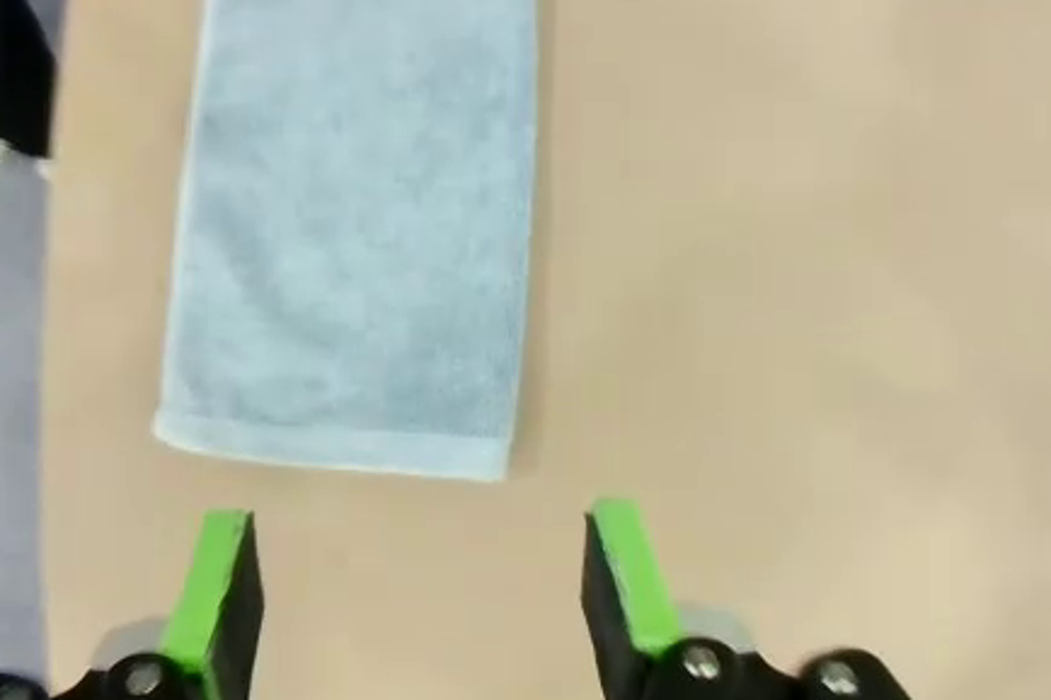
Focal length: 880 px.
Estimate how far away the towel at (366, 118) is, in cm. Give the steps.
True size ~ 17.4 cm
Edges: (195, 101), (534, 135)
Apparent size = sqrt((534 - 195)**2 + (135 - 101)**2) = 341 px
Distance from the camera = focal length * true size / apparent size = 880 * 17.4 / 341 = 44.9 cm
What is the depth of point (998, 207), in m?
0.389
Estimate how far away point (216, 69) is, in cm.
43.6
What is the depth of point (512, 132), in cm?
41.7
